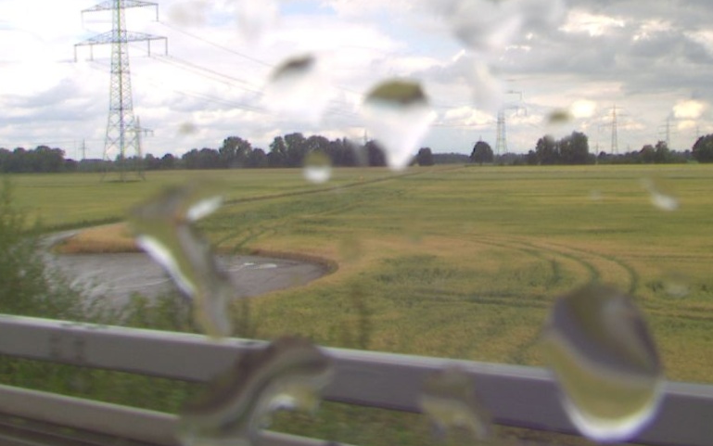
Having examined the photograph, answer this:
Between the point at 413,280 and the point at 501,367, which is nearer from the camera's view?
the point at 501,367

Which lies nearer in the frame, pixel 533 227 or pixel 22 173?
pixel 22 173

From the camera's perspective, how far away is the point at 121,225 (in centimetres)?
7622

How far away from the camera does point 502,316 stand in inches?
1187

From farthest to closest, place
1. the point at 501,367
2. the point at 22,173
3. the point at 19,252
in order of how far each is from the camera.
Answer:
1. the point at 501,367
2. the point at 22,173
3. the point at 19,252

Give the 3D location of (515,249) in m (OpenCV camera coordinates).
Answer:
(9.39, 1.51, 52.68)

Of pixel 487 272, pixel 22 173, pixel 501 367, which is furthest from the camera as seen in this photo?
pixel 487 272

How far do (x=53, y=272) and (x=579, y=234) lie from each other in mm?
58899

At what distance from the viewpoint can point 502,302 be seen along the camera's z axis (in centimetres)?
3435

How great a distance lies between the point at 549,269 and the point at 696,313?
13182 millimetres

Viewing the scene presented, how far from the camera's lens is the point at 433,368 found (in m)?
23.9

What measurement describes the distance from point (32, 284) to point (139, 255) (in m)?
55.8

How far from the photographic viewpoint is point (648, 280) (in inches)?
1563

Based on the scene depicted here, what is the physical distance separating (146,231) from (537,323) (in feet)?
152

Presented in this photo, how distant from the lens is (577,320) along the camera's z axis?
95.8 ft

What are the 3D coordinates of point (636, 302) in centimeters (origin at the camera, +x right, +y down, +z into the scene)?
(1073, 294, 3422)

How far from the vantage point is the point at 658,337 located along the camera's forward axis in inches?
1031

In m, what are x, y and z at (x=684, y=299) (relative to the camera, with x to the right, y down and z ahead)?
(12.89, 2.85, 34.99)

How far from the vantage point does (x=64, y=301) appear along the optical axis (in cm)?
784

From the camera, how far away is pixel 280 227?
75.6 metres

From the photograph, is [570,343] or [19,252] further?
[570,343]

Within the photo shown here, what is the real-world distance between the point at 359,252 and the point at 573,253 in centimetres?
1289

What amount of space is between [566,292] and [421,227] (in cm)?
3752
